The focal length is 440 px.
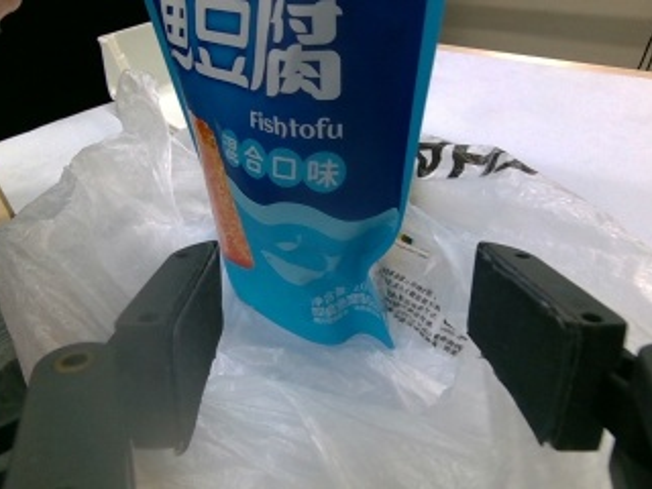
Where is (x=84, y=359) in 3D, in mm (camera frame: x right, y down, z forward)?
(-36, 17, 64)

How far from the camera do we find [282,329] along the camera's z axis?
0.756 ft

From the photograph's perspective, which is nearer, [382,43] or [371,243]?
[382,43]

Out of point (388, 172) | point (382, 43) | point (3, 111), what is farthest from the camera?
point (3, 111)

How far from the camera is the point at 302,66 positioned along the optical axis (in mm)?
141

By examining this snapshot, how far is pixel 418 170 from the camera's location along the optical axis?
0.728 feet

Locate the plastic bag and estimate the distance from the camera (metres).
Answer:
(304, 406), 0.198 metres

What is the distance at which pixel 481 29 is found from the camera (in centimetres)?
157.7

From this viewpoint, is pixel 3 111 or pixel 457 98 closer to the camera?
pixel 457 98

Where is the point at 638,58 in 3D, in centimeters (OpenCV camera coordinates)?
(89.4, -53.4, 129.7)

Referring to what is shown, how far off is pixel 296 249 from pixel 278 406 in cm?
7.3

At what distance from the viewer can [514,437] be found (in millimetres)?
173

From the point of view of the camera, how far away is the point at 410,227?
217mm

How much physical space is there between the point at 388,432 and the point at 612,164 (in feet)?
0.835

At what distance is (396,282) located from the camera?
23.9cm

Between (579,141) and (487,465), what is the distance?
27.1cm

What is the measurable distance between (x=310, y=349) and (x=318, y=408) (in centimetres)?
3.1

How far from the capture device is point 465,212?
0.635 feet
